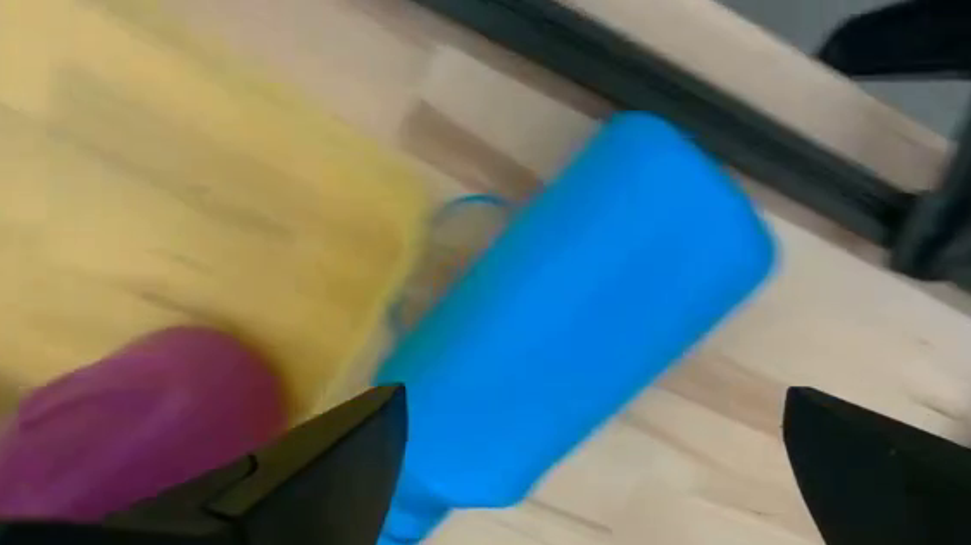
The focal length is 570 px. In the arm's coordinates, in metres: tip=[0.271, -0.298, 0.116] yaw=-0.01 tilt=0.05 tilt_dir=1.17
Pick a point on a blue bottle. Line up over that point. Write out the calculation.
Blue bottle: pixel (578, 311)
Spot straight below the gripper: (573, 306)
Gap right in the picture: about 0.002 m
Gap up in the picture: about -0.002 m
Picture right, in the arm's axes = (cos(yaw), sin(yaw)) = (cos(-0.01), sin(-0.01)) = (1.000, -0.010)
Picture up, in the arm's axes = (-sin(yaw), cos(yaw)) = (0.010, 1.000)
Move = gap right * picture right + gap up * picture up = 0.002 * (1.000, -0.010) + (-0.002) * (0.010, 1.000) = (0.002, -0.002) m
Goal = tip + move = (0.271, -0.298) + (0.002, -0.002) = (0.273, -0.300) m
Length of the move = sqrt(0.002^2 + (-0.002)^2) = 0.003 m
Already lined up (within 0.02 m)? 0.003 < 0.02, so yes
